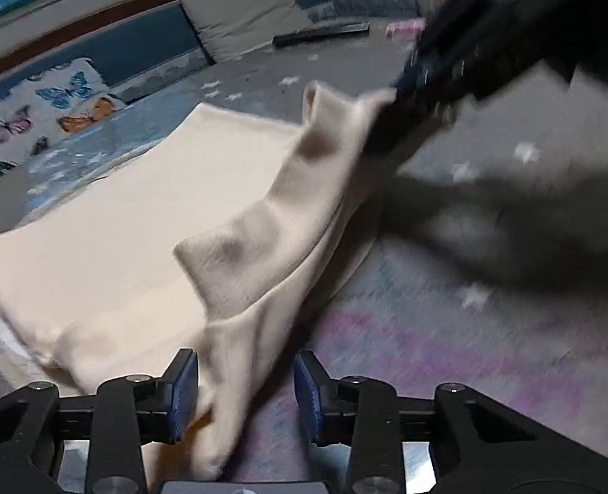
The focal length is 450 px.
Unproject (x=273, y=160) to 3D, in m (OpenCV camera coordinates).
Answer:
(-0.024, -0.069, 0.354)

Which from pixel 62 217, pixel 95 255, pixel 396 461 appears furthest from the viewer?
pixel 62 217

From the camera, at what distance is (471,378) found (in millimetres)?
174

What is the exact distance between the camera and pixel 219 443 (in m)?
0.145

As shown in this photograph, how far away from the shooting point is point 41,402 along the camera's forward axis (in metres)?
0.078

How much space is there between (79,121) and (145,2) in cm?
112.9

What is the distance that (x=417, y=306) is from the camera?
211 mm

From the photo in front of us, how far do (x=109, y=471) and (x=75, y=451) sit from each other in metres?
0.143

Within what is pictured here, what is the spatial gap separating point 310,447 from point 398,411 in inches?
3.36

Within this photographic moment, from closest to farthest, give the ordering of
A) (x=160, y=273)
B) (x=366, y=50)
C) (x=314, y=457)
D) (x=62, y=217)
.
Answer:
(x=314, y=457) < (x=160, y=273) < (x=62, y=217) < (x=366, y=50)

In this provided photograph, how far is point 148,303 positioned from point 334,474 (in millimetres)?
130

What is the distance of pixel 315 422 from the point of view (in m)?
0.104

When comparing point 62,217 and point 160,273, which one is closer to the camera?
point 160,273

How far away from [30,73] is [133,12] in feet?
2.567

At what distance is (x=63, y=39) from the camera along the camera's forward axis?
179.0 centimetres

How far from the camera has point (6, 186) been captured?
0.463 meters

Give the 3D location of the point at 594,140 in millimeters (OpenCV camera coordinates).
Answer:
(243, -87, 305)

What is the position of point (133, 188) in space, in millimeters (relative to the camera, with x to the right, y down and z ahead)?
(-147, -51, 364)

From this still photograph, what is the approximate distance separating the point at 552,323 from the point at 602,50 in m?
0.132

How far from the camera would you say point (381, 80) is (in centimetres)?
47.6

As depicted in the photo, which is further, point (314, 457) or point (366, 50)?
point (366, 50)

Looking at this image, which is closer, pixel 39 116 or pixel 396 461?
pixel 396 461

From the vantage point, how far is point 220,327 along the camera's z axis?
0.156m
